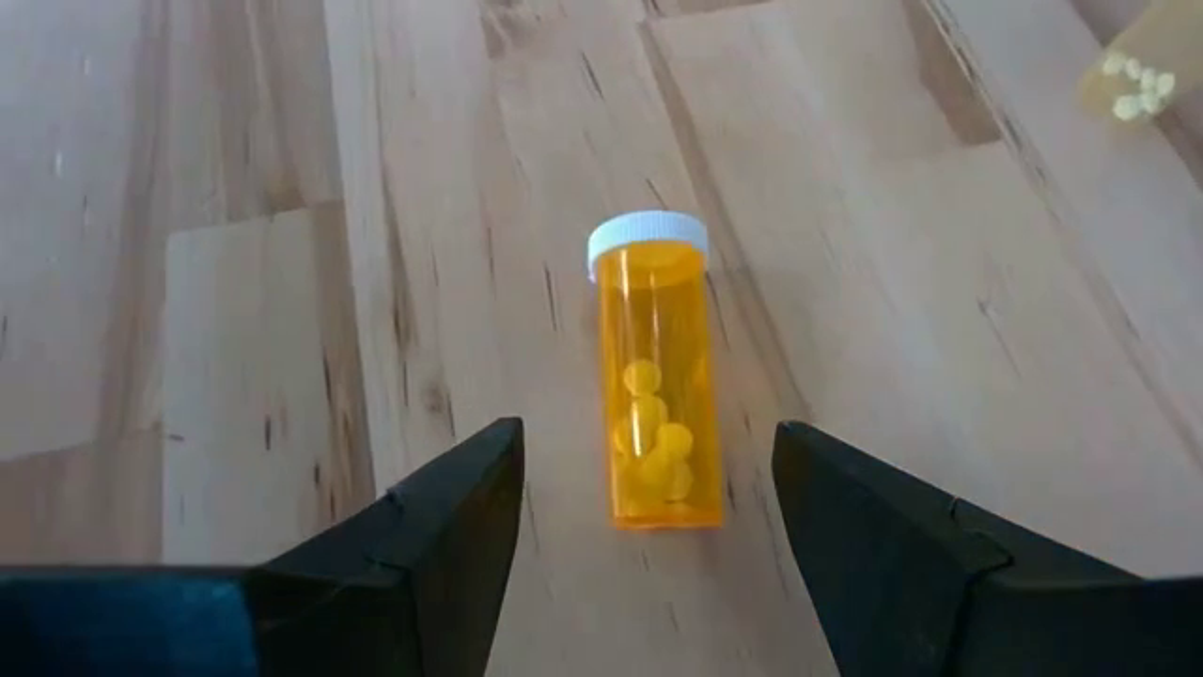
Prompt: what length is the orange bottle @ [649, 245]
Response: 6.4 centimetres

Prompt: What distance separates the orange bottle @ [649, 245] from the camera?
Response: 12.8 centimetres

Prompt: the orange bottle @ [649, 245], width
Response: 2.4 centimetres

